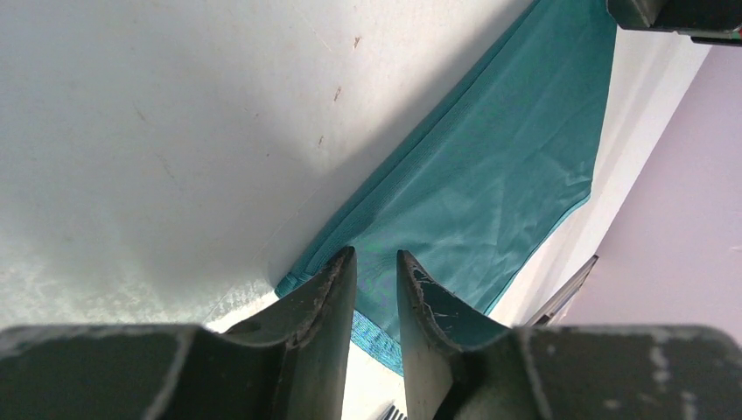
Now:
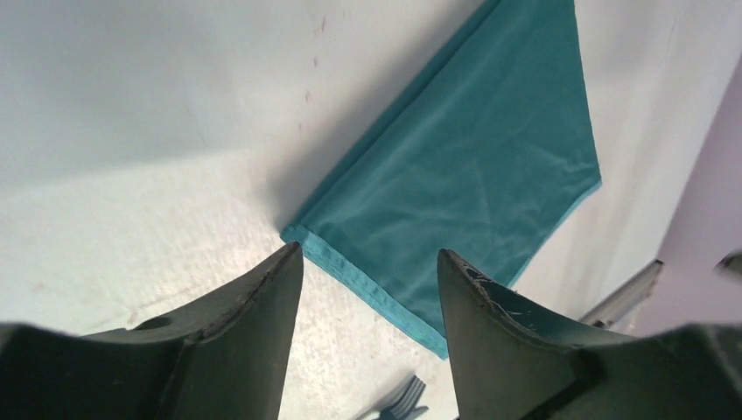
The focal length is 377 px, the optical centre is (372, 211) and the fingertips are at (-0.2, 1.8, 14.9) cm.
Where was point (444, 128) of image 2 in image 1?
[484, 140]
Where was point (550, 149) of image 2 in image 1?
[561, 161]
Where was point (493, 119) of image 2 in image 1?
[528, 130]
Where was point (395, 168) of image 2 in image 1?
[424, 190]
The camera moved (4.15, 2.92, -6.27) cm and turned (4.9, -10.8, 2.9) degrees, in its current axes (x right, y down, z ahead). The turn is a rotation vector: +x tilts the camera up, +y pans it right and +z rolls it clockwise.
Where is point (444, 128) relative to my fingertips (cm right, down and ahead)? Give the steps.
In image 1: (484, 140)
Lens distortion: small
Corrected for the turn = (484, 140) rotated by (-4.9, 10.8, -2.9) degrees = (561, 161)
Disparity in x = 561 - 444 = 117 px
Pixels from centre = 561 - 372 = 189 px
Depth = (focal length * move right - pixels from centre * move ahead) / disparity = (377 * 4.15 - 189 * (-6.27)) / 117 = (1564.55 - (-1185.03)) / 117 = 2749.58 / 117 = 23.5 cm
Right of the camera = (x - centre x) * depth / focal length = (444 - 372) * 23.5 / 377 = 4.5 cm
Down from the camera = (y - centre y) * depth / focal length = (128 - 211) * 23.5 / 377 = -5.2 cm
Offset = (right, down, depth) - fingertips = (4.5, -5.2, 23.5) - (-0.2, 1.8, 14.9) = (4.7, -7.0, 8.6) cm
Would closing now pinch that exact spot? no
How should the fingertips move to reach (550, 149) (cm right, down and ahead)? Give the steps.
In image 1: (561, 161)
Lens distortion: small
Corrected for the turn = (561, 161) rotated by (-4.9, 10.8, -2.9) degrees = (656, 177)
Disparity in x = 656 - 550 = 106 px
Pixels from centre = 656 - 372 = 284 px
Depth = (focal length * move right - pixels from centre * move ahead) / disparity = (377 * 4.15 - 284 * (-6.27)) / 106 = (1564.55 - (-1780.68)) / 106 = 3345.23 / 106 = 31.6 cm
Right of the camera = (x - centre x) * depth / focal length = (550 - 372) * 31.6 / 377 = 14.9 cm
Down from the camera = (y - centre y) * depth / focal length = (149 - 211) * 31.6 / 377 = -5.2 cm
Offset = (right, down, depth) - fingertips = (14.9, -5.2, 31.6) - (-0.2, 1.8, 14.9) = (15.1, -7.0, 16.7) cm
Would closing now pinch that exact spot? no
